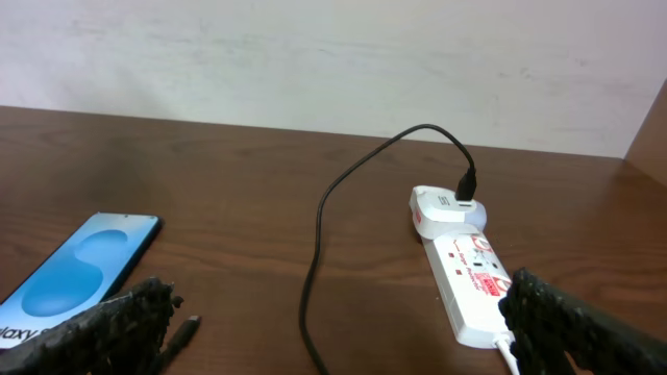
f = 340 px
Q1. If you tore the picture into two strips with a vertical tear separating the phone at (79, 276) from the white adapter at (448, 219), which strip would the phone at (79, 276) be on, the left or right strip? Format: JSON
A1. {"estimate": "left"}

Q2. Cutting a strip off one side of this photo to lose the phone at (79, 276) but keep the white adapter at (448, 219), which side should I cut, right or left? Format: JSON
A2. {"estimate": "left"}

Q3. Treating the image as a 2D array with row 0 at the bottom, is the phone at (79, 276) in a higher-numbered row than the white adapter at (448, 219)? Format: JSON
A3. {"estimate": "no"}

